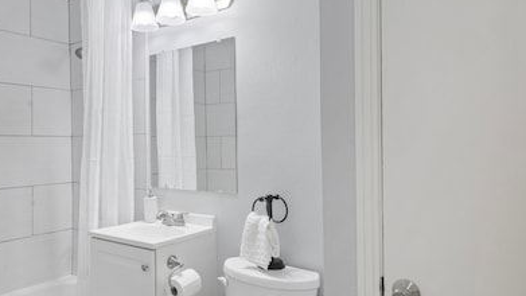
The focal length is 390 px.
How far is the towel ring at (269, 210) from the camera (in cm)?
179.4
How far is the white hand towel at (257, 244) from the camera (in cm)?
167.4
